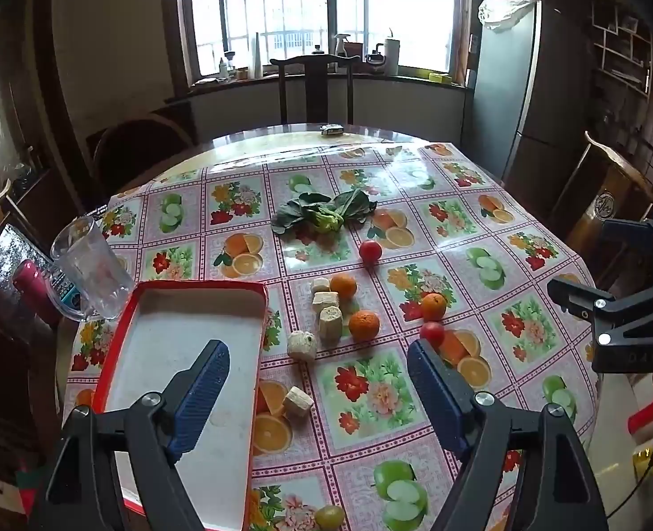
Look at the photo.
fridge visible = yes
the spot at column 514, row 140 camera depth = 44.5 inches
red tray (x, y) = column 197, row 285
